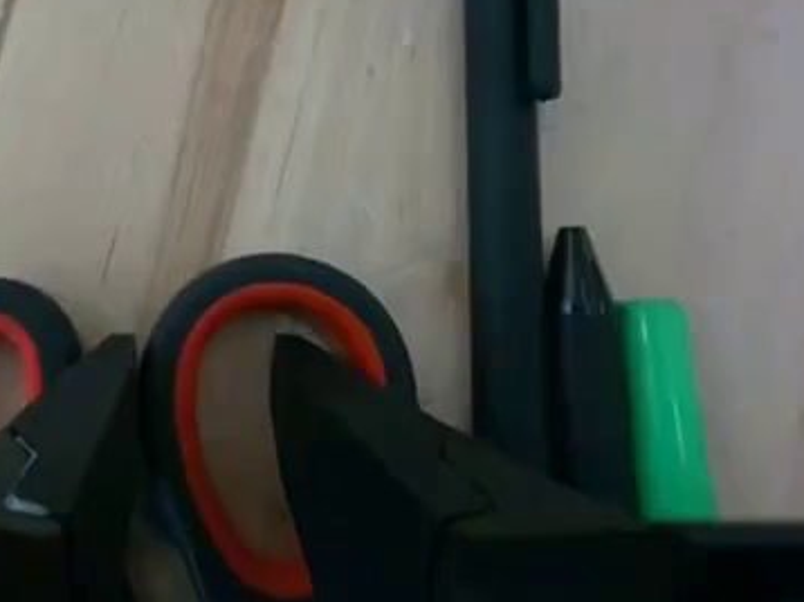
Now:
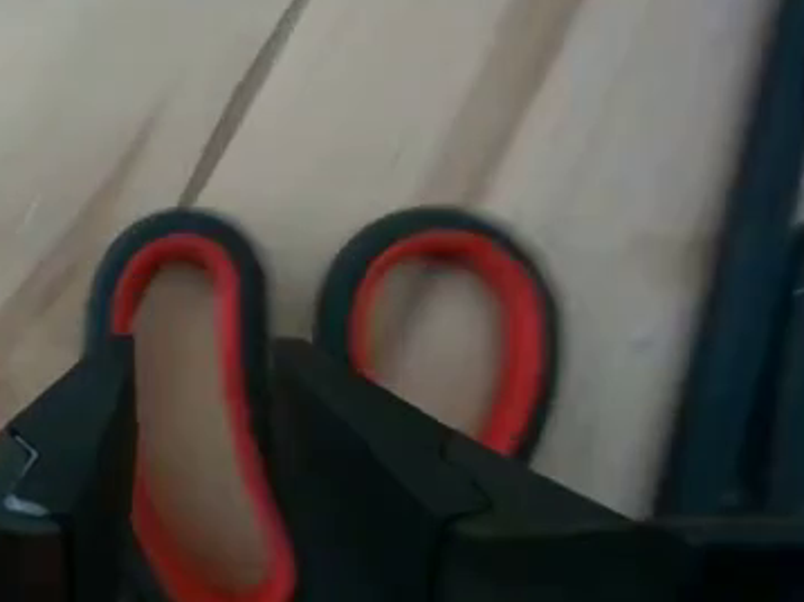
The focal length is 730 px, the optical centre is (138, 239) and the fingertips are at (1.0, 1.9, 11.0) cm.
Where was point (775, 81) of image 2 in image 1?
[481, 88]
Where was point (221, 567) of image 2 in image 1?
out of view
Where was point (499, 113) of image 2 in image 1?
[213, 173]
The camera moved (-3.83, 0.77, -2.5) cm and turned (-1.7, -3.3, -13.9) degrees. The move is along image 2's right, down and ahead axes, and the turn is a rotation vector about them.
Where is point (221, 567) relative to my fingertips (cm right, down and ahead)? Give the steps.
Same point in image 1: out of view, so can't triangulate
Estimated depth ≈ 11.9 cm
Right of the camera = (x − centre x) × depth / focal length = (221 − 138) × 11.9 / 730 = 1.4 cm
Down from the camera = (y − centre y) × depth / focal length = (567 − 239) × 11.9 / 730 = 5.3 cm
Offset = (right, down, depth) − fingertips = (1.4, 5.3, 11.9) − (1.0, 1.9, 11.0) = (0.4, 3.4, 0.9) cm
Would closing now pinch that exact spot? no
